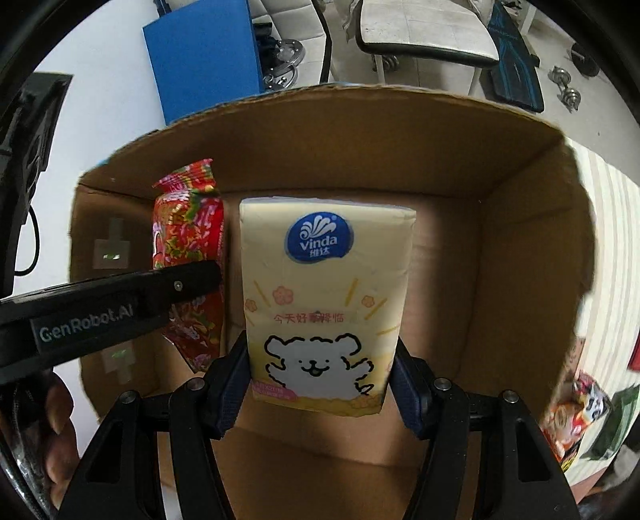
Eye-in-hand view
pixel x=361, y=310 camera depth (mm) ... 80
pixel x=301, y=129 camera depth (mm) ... 90
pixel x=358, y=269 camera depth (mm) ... 77
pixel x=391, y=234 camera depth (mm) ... 73
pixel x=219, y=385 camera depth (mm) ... 71
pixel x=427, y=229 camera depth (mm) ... 151
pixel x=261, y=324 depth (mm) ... 87
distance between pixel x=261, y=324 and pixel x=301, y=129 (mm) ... 80
